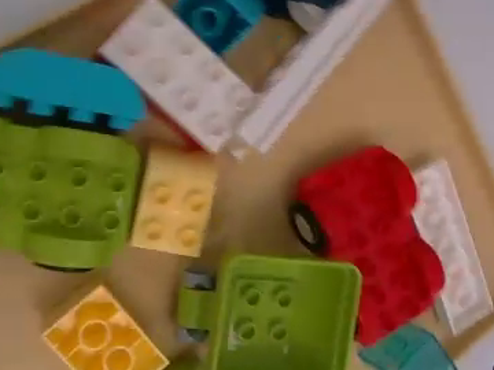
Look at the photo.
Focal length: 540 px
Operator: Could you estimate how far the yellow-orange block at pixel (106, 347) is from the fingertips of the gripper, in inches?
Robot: ~6.2 in.
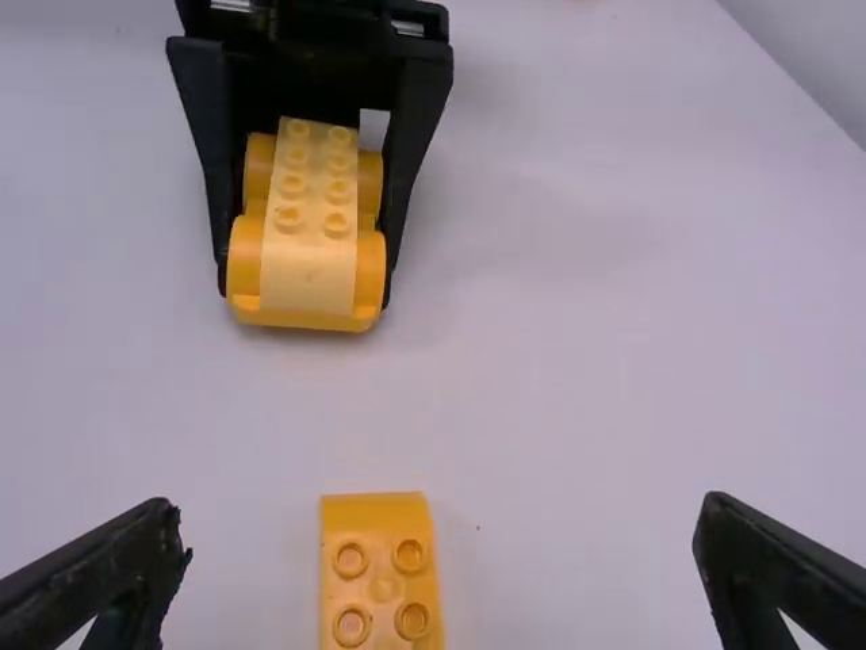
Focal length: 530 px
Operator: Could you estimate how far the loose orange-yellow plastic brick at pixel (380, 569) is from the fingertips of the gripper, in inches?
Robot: ~2.3 in.
